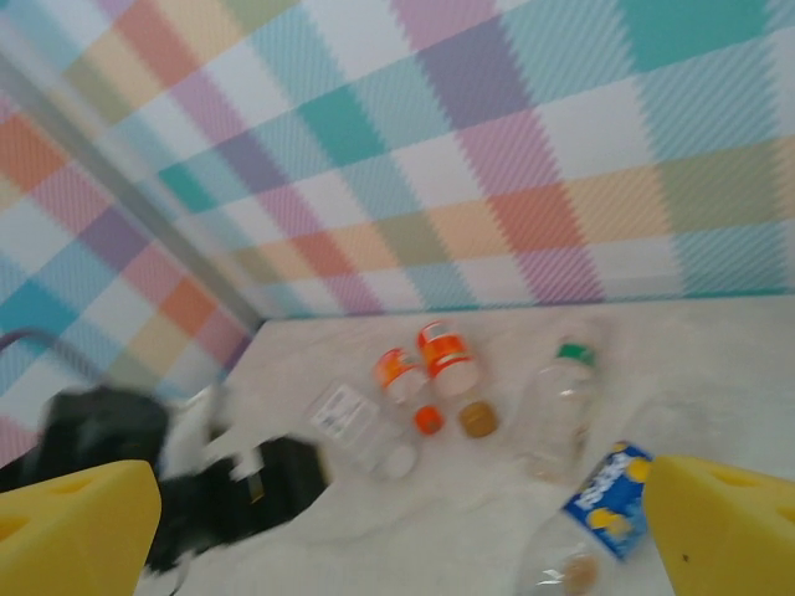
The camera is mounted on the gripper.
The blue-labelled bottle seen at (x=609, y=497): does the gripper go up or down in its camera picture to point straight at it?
Down, toward the blue-labelled bottle seen at (x=609, y=497).
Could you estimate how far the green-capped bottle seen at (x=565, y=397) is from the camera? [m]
0.473 m.
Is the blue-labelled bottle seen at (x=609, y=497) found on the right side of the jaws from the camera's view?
Yes.
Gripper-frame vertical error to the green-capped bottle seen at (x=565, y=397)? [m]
Go 0.222 m down.
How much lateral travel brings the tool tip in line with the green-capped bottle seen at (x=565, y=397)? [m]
Should be 0.166 m to the right.
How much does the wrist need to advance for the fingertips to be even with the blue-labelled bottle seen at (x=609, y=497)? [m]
Close to 0.200 m.
